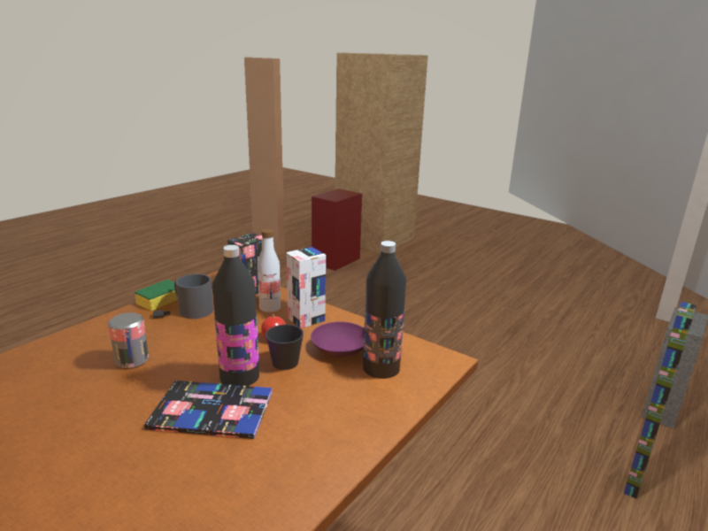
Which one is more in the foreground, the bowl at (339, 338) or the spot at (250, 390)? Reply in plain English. Of the bowl at (339, 338) and the spot at (250, 390), nearest the camera position is the spot at (250, 390).
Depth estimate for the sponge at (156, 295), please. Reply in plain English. The camera is separated from the sponge at (156, 295) by 1.46m.
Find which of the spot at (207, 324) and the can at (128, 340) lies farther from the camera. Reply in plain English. Depth comparison of the spot at (207, 324) and the can at (128, 340): the farther is the spot at (207, 324).
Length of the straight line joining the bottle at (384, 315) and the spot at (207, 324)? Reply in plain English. Straight-line distance, the bottle at (384, 315) to the spot at (207, 324): 0.53m.
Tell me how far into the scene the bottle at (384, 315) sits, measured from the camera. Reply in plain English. The bottle at (384, 315) has a depth from the camera of 1.12m.
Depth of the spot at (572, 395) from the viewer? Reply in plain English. Seen from the camera, the spot at (572, 395) lies at a depth of 2.61m.
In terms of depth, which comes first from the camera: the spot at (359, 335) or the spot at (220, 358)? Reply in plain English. Looking at the spot at (359, 335) and the spot at (220, 358), the camera sits closer to the spot at (220, 358).
